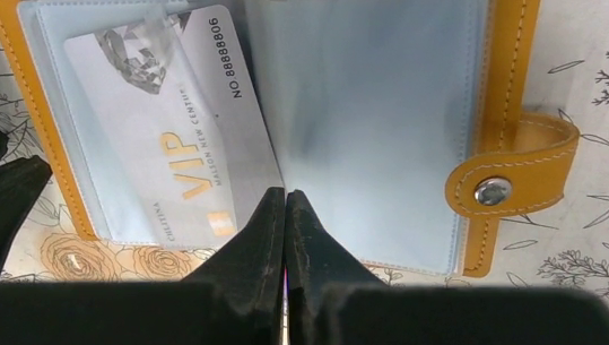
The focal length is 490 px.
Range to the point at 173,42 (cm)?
approximately 13.6 cm
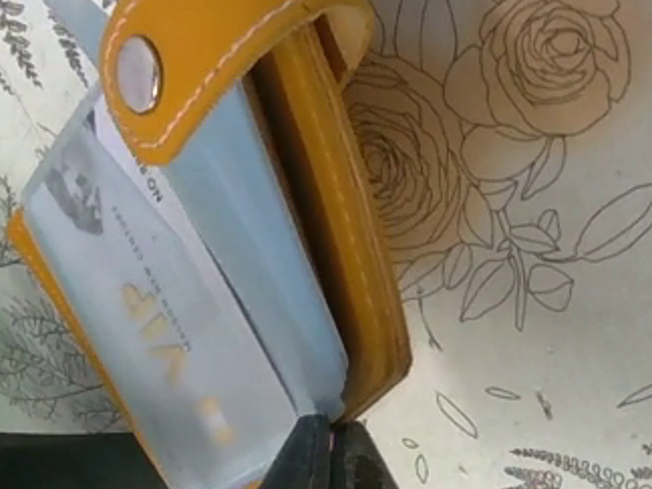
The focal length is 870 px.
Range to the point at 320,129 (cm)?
approximately 14.9 cm
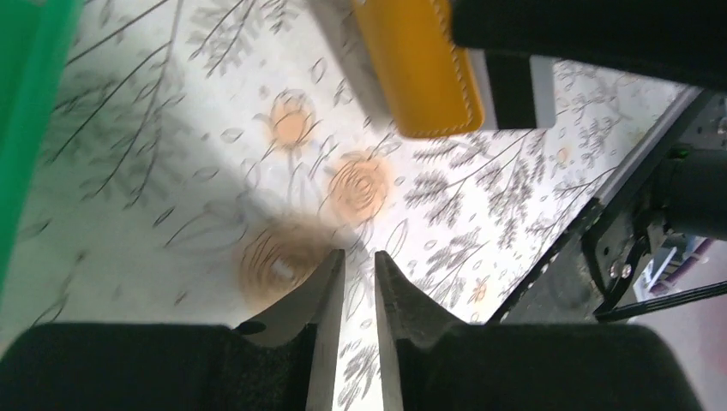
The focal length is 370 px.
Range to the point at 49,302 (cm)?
approximately 10.6 cm
